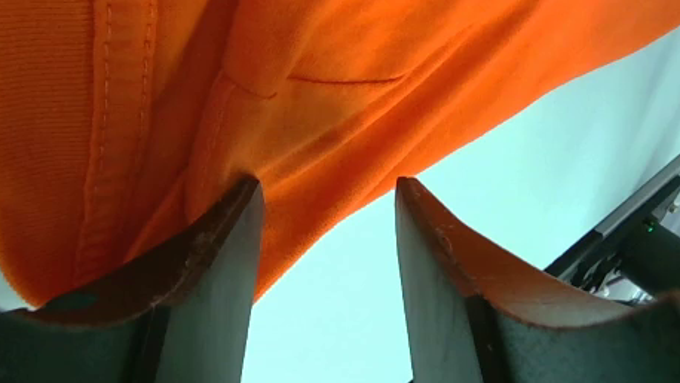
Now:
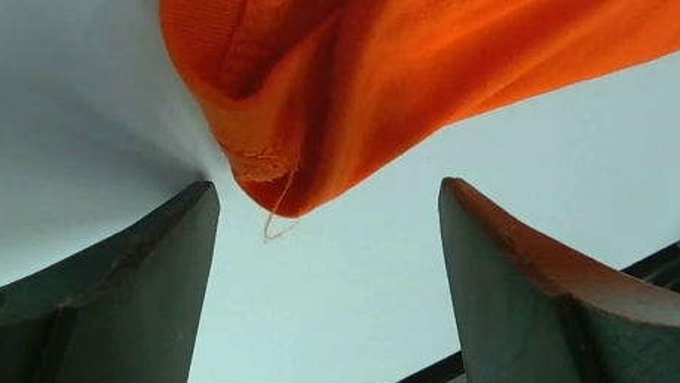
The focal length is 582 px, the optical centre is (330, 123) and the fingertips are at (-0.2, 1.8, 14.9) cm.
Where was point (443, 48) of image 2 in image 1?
[301, 174]
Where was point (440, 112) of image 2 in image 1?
[317, 222]
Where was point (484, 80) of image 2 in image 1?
[355, 185]
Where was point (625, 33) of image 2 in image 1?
[487, 101]
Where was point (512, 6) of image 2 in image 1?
[363, 125]
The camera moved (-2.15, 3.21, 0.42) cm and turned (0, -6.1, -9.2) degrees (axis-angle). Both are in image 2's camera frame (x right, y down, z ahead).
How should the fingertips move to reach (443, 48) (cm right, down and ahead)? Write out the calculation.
Match in image 1: (301, 174)
Lens distortion: small
With the camera's turn undone = (301, 174) rotated by (0, 6.1, 9.2) degrees = (355, 174)
Parallax in y = 174 - 48 = 126 px
Pixels from centre = 174 - 123 = 51 px
Depth = (focal length × move down - pixels from centre × move ahead) / parallax = (582 × 3.21 - 51 × 0.42) / 126 = (1868.22 - 21.42) / 126 = 1846.8 / 126 = 14.7 cm
Right of the camera = (x - centre x) × depth / focal length = (443 - 330) × 14.7 / 582 = 2.9 cm
Down from the camera = (y - centre y) × depth / focal length = (48 - 123) × 14.7 / 582 = -1.9 cm
From the fingertips = (right, down, depth) - fingertips = (2.9, -1.9, 14.7) - (-0.2, 1.8, 14.9) = (3.1, -3.7, -0.2) cm
Is that point where the fingertips would close? no
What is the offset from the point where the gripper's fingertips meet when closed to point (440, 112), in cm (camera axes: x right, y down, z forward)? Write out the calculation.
Match in image 1: (317, 222)
Lens distortion: small
With the camera's turn undone = (317, 222) rotated by (0, 6.1, 9.2) degrees = (363, 224)
Parallax in y = 224 - 112 = 112 px
Pixels from centre = 224 - 123 = 101 px
Depth = (focal length × move down - pixels from centre × move ahead) / parallax = (582 × 3.21 - 101 × 0.42) / 112 = (1868.22 - 42.42) / 112 = 1825.8 / 112 = 16.3 cm
Right of the camera = (x - centre x) × depth / focal length = (440 - 330) × 16.3 / 582 = 3.1 cm
Down from the camera = (y - centre y) × depth / focal length = (112 - 123) × 16.3 / 582 = -0.3 cm
From the fingertips = (right, down, depth) - fingertips = (3.1, -0.3, 16.3) - (-0.2, 1.8, 14.9) = (3.3, -2.1, 1.4) cm
Is that point where the fingertips would close? no
